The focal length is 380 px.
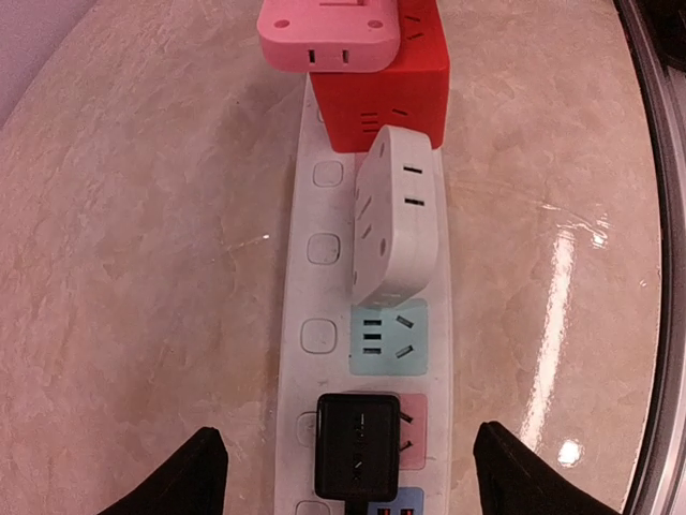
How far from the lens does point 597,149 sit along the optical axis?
0.208 metres

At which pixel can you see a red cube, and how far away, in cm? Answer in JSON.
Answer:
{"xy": [382, 92], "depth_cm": 14.9}

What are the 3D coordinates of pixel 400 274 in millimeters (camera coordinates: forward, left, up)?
(121, -18, -5)

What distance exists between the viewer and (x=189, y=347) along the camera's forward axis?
0.673ft

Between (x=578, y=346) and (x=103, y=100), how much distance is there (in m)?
0.436

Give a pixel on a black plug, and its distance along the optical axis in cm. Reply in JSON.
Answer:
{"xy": [359, 444], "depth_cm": 10.7}

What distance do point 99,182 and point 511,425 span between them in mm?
335

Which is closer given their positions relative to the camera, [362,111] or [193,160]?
[362,111]

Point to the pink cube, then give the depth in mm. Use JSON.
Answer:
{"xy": [328, 32], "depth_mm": 123}

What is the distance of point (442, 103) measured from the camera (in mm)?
154

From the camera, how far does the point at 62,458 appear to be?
0.626 feet

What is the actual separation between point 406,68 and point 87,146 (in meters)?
0.298

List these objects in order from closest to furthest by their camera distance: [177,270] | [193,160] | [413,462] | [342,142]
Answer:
1. [413,462]
2. [342,142]
3. [177,270]
4. [193,160]

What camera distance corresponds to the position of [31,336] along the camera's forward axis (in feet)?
0.742

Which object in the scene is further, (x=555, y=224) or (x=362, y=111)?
(x=555, y=224)

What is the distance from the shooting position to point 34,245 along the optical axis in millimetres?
255

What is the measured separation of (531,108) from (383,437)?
0.748 ft

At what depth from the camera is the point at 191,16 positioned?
0.324m

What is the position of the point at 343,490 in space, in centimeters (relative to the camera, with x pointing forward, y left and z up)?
(10.1, 0.0, -7.1)

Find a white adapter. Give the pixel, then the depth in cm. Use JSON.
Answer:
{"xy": [397, 215], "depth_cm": 12.0}

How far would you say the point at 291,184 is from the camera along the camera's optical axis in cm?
23.0
